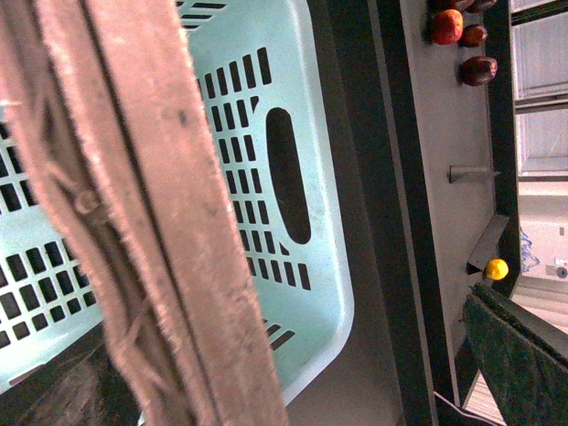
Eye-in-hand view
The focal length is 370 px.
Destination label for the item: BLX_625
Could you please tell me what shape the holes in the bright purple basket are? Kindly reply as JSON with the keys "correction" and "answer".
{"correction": "The basket is a pale mint or light blue-green colour, not bright purple.", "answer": "Most of the holes are small rounded slots, and there is a larger elongated oval opening in the side."}
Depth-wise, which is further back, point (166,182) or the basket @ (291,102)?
The basket @ (291,102).
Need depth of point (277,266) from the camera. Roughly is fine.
Approximately 323 mm.
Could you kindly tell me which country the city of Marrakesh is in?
Morocco
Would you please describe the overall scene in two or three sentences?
The view is tilted, with a pale plastic container full of slots resting on a dark surface and a blurred reddish-brown strip with pale marks crossing close to the camera. Dark gripper parts show near the lower edge. Toward the upper right and right side there are a few small round red and dark items, a small yellow object and some light-coloured ridged surfaces.
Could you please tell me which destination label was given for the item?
The destination label given is BLX_625.
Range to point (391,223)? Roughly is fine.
Approximately 646 mm.
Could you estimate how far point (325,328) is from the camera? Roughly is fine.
Approximately 297 mm.
